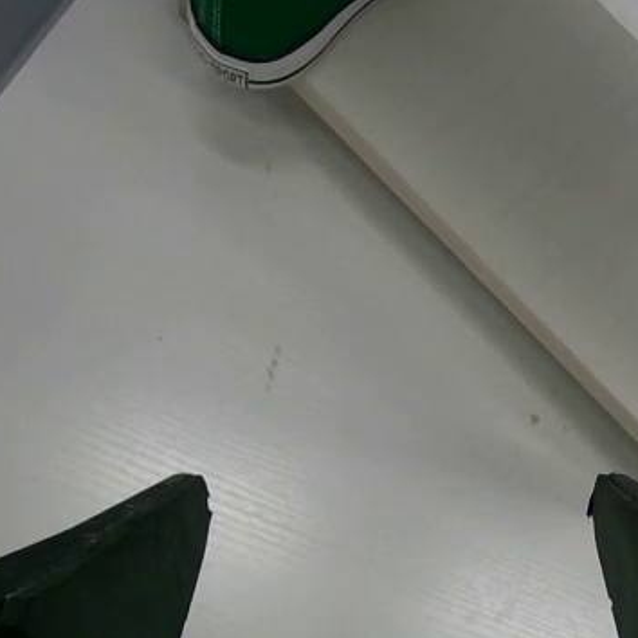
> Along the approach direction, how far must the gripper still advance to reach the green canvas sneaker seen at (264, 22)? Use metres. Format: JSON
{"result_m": 0.276}
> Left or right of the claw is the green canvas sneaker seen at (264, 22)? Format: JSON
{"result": "left"}
